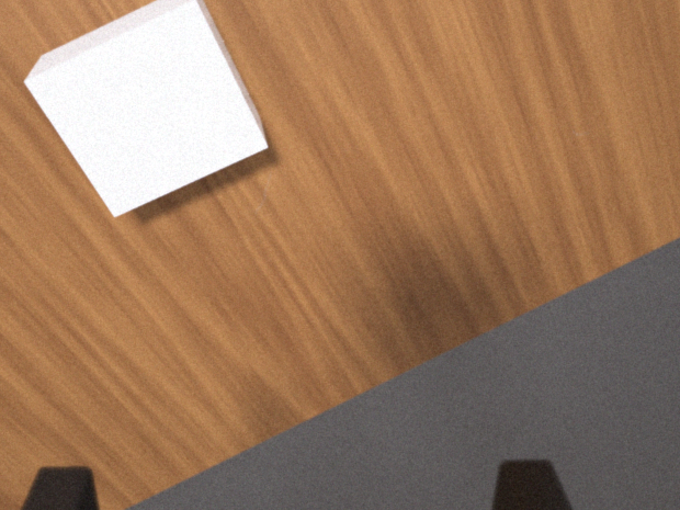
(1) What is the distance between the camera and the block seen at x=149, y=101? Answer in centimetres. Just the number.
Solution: 21.9
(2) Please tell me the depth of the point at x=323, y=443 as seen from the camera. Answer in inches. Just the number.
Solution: 54.5
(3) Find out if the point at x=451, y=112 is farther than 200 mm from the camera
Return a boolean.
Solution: true
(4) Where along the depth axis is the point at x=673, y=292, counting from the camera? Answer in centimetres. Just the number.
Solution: 134.6
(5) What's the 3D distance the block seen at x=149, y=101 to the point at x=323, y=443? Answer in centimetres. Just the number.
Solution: 123.9
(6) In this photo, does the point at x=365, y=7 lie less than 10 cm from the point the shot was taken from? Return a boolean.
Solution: false
